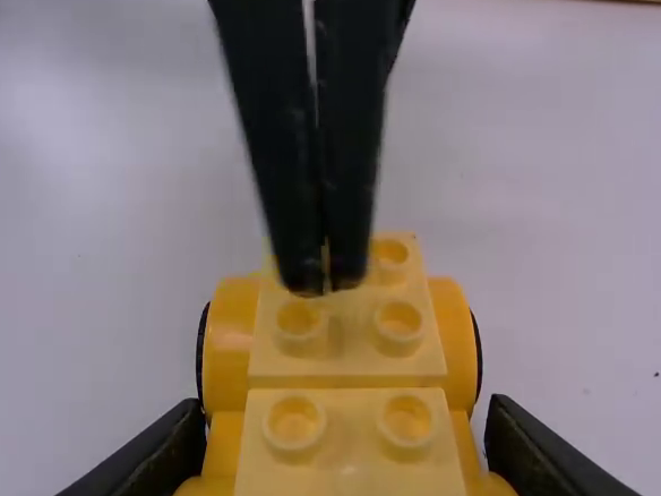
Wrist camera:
**Work out whether the spot at pixel (211,247) or the yellow block near (349,369) is the more distant one. Answer in a sentence.**
Between the spot at pixel (211,247) and the yellow block near (349,369), the greater distance from the camera belongs to the spot at pixel (211,247).

**Work out whether the spot at pixel (194,54) or the spot at pixel (41,108) is the more distant one. Answer in a sentence.**
Between the spot at pixel (194,54) and the spot at pixel (41,108), the greater distance from the camera belongs to the spot at pixel (194,54).

**Work out whether the spot at pixel (207,264) or the spot at pixel (22,456) is the more distant one. Answer in a sentence.**
Between the spot at pixel (207,264) and the spot at pixel (22,456), the greater distance from the camera belongs to the spot at pixel (207,264).

**Work out whether the spot at pixel (299,56) or the spot at pixel (465,307) is the more distant one. Answer in a sentence.**
Between the spot at pixel (299,56) and the spot at pixel (465,307), the greater distance from the camera belongs to the spot at pixel (465,307).

**dist the yellow block near (349,369) to the spot at pixel (41,108) in mm? Answer in a sentence.**
The real-world distance between the yellow block near (349,369) and the spot at pixel (41,108) is approximately 206 mm.

